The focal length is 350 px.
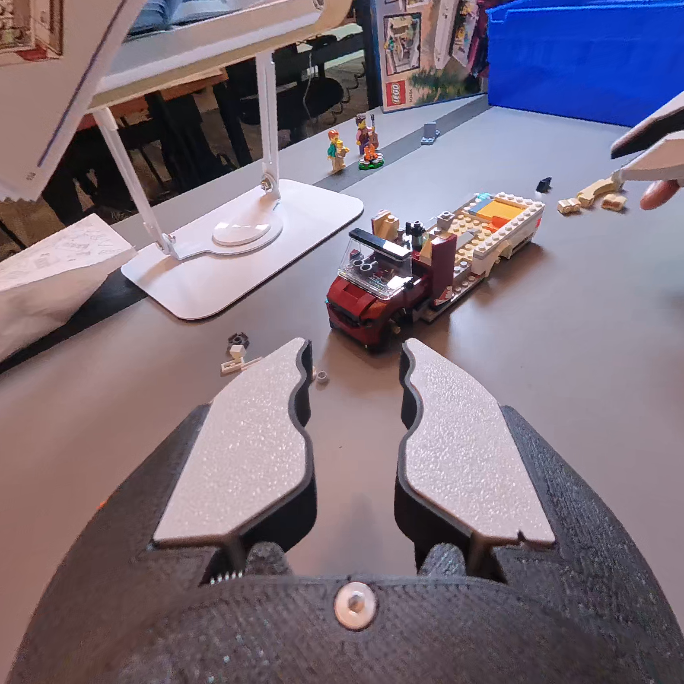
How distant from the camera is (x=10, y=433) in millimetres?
246

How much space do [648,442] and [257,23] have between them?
35.0cm

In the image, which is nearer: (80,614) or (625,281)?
(80,614)

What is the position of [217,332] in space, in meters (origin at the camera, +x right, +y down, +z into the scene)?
(-0.098, -0.005, 0.282)

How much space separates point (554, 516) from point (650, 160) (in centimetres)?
21.0

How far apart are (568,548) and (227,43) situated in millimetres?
326

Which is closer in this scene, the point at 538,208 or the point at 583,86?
the point at 538,208

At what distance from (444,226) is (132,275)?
0.30m

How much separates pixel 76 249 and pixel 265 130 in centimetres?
21.2

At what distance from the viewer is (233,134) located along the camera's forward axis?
1.87m

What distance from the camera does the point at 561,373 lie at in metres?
0.20

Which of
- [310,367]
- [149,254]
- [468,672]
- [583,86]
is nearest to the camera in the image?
[468,672]

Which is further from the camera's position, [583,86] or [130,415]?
[583,86]

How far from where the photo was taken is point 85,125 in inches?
48.66

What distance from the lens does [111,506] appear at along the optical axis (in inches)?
2.63

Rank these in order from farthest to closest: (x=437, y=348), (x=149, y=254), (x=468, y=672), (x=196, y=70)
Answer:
(x=149, y=254), (x=196, y=70), (x=437, y=348), (x=468, y=672)

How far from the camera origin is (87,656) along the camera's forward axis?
4.6 centimetres

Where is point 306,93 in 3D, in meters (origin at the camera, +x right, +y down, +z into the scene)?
(-0.184, -1.346, 2.046)

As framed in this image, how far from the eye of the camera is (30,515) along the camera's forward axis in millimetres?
198

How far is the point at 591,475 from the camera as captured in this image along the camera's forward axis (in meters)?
0.16

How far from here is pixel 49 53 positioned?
0.17 metres

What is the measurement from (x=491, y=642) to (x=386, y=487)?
0.442ft

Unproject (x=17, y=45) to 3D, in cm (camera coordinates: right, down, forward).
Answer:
(-13.9, -12.6, 16.8)
